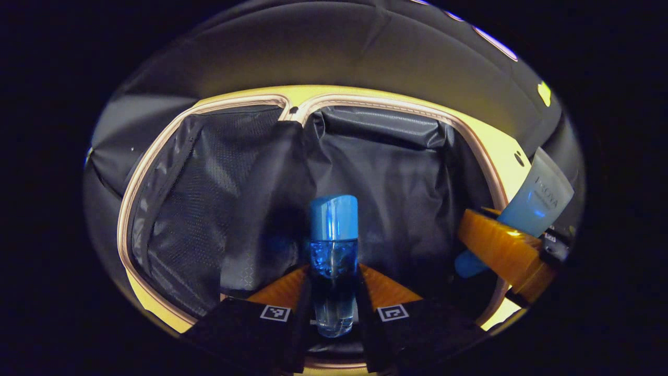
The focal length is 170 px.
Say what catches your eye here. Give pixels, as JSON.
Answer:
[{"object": "clear blue bottle", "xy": [334, 245]}, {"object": "suitcase", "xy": [156, 173]}]

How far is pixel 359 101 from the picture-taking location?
0.186m

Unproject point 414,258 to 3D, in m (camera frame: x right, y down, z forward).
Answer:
(0.087, 0.086, 0.162)

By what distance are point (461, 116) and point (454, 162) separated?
272 mm

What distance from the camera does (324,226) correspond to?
4.49 inches

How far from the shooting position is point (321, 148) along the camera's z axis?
216 millimetres

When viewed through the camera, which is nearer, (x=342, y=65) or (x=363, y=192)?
(x=363, y=192)

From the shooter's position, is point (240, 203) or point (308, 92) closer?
point (240, 203)

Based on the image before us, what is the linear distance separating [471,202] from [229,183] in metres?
0.279

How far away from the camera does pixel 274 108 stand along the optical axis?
19.7 cm

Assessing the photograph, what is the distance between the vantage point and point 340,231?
114mm

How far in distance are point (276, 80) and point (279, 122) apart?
0.257 meters

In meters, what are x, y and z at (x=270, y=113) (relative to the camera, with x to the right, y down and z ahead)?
(-0.092, -0.121, 0.195)

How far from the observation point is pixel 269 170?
12.6 centimetres

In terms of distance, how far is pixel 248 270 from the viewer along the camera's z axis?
8.7cm

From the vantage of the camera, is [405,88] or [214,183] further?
[405,88]

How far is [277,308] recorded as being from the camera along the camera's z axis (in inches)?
2.56

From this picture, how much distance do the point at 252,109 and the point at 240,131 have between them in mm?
46
